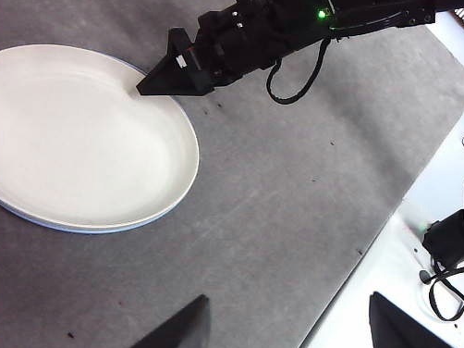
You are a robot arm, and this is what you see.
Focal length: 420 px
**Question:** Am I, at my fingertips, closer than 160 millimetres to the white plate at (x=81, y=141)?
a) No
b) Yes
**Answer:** a

